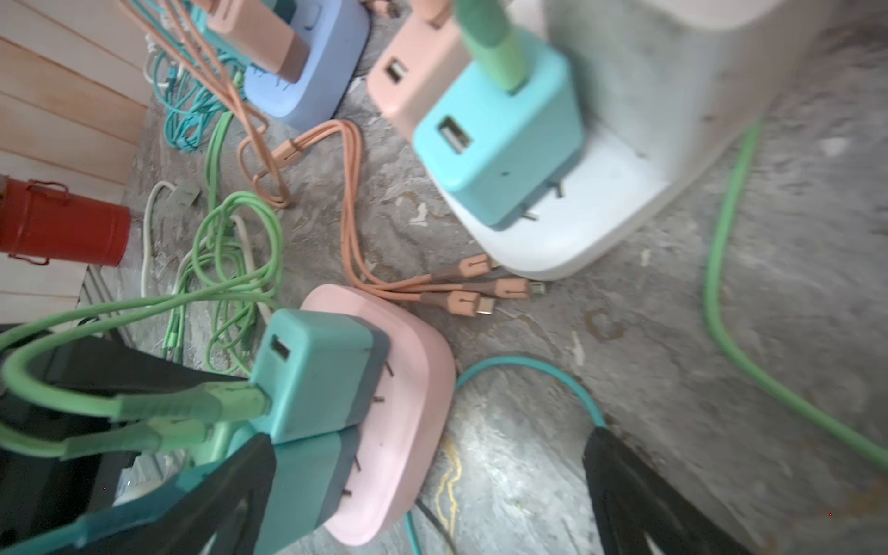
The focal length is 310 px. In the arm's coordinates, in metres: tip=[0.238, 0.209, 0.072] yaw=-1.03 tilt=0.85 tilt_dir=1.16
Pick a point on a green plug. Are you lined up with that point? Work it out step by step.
Green plug: pixel (488, 31)
Where the gripper would land if lowered straight down: (490, 409)
Error right in the picture ≈ 0.040 m
Error up in the picture ≈ 0.086 m
Picture right, in the arm's axes = (cos(yaw), sin(yaw)) = (cos(-1.03), sin(-1.03)) = (0.515, -0.857)
Picture up, in the arm's axes = (-sin(yaw), cos(yaw)) = (0.857, 0.515)
Move = error right · picture right + error up · picture up = 0.040 · (0.515, -0.857) + 0.086 · (0.857, 0.515) = (0.094, 0.010) m
Target = tip + move = (0.238, 0.209) + (0.094, 0.010) = (0.332, 0.219) m
Distance to move = √(0.094² + 0.010²) = 0.095 m
Lined up (within 0.02 m)? 0.095 ≥ 0.02, so no
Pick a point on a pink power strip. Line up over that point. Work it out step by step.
Pink power strip: pixel (402, 428)
Where the gripper would land if lowered straight down: (490, 409)
Error right in the picture ≈ -0.026 m
Error up in the picture ≈ -0.004 m
Picture right, in the arm's axes = (cos(yaw), sin(yaw)) = (cos(-1.03), sin(-1.03)) = (0.515, -0.857)
Picture up, in the arm's axes = (-sin(yaw), cos(yaw)) = (0.857, 0.515)
Move = error right · picture right + error up · picture up = -0.026 · (0.515, -0.857) + (-0.004) · (0.857, 0.515) = (-0.017, 0.020) m
Target = tip + move = (0.238, 0.209) + (-0.017, 0.020) = (0.221, 0.229) m
Distance to move = √((-0.017)² + 0.020²) = 0.026 m
Already lined up (within 0.02 m)? 0.026 ≥ 0.02, so no
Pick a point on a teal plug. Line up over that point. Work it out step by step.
Teal plug: pixel (322, 355)
Where the gripper would land if lowered straight down: (490, 409)
Error right in the picture ≈ -0.035 m
Error up in the picture ≈ 0.025 m
Picture right, in the arm's axes = (cos(yaw), sin(yaw)) = (cos(-1.03), sin(-1.03)) = (0.515, -0.857)
Picture up, in the arm's axes = (-sin(yaw), cos(yaw)) = (0.857, 0.515)
Move = error right · picture right + error up · picture up = -0.035 · (0.515, -0.857) + 0.025 · (0.857, 0.515) = (0.003, 0.043) m
Target = tip + move = (0.238, 0.209) + (0.003, 0.043) = (0.241, 0.252) m
Distance to move = √(0.003² + 0.043²) = 0.043 m
Already lined up (within 0.02 m)? 0.043 ≥ 0.02, so no
